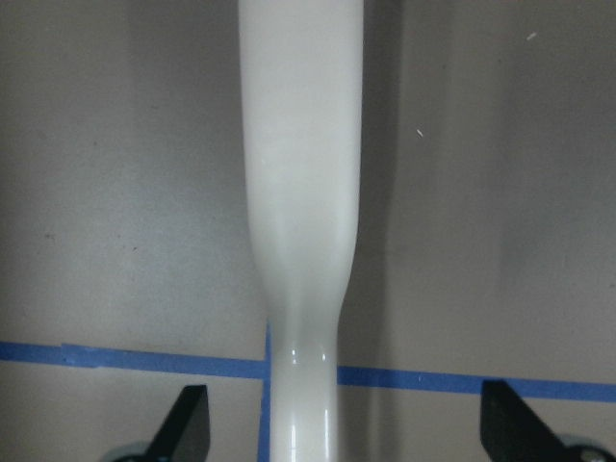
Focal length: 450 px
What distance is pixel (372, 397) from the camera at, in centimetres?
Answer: 22.3 cm.
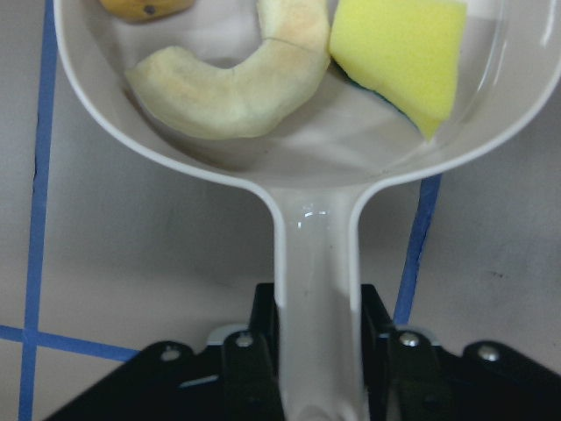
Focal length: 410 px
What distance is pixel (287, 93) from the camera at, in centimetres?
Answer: 18.9 cm.
